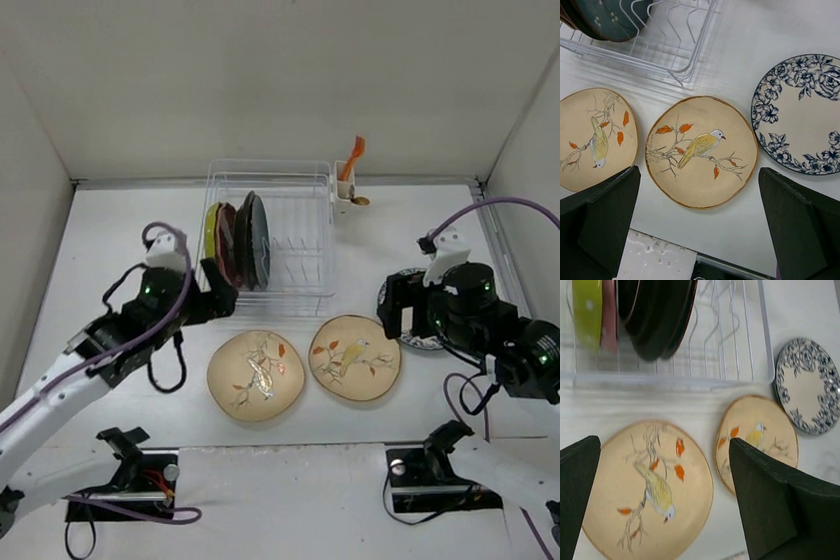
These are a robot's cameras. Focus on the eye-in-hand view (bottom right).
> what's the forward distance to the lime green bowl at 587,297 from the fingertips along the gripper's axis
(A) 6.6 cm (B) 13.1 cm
B
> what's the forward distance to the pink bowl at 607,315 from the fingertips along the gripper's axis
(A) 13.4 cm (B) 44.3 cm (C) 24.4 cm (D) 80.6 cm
A
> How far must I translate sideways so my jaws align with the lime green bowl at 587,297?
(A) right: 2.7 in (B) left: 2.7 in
B
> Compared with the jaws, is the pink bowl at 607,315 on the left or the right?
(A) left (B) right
A
